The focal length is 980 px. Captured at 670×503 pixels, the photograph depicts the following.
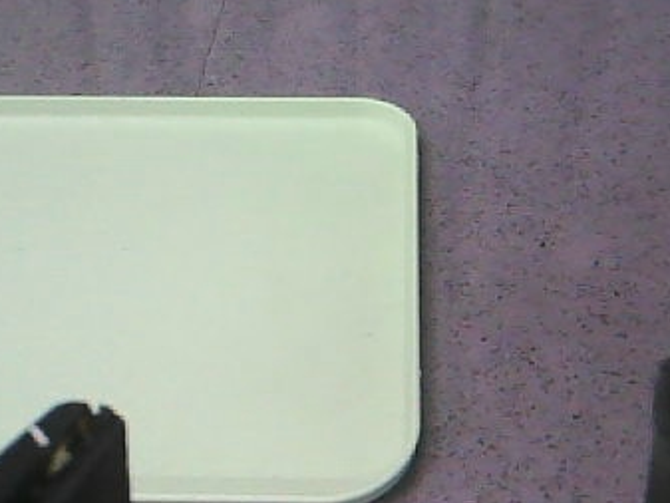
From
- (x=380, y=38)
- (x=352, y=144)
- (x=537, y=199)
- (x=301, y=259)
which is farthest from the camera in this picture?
(x=380, y=38)

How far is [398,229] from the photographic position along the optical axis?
46.8cm

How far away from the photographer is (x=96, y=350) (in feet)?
1.366

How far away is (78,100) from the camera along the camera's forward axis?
54.9cm

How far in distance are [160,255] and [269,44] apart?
20.8cm

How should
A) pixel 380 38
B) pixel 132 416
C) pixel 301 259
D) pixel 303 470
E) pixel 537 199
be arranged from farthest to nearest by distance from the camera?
pixel 380 38 > pixel 537 199 > pixel 301 259 > pixel 132 416 > pixel 303 470

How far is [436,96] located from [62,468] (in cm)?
48.4

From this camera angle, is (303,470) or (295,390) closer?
(303,470)

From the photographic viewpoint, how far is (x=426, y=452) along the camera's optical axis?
372mm

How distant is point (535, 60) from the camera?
0.589 m

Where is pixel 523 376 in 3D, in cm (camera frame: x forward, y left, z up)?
(39.8, -7.7, -5.1)

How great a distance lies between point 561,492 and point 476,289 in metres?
0.108

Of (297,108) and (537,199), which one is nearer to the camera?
(537,199)

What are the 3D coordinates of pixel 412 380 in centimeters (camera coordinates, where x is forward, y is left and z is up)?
(38.5, -3.0, -5.0)

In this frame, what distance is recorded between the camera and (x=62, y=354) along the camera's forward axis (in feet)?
1.364

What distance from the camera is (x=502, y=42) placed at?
0.608 metres

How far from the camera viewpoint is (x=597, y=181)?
0.495 metres

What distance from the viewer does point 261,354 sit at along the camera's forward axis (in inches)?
16.16

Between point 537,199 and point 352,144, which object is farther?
point 352,144

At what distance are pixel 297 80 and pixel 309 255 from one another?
16.2 cm

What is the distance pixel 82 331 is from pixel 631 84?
339mm

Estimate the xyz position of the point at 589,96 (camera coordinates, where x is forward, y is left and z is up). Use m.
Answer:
(0.556, -0.146, 0.089)

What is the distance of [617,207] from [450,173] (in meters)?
0.085
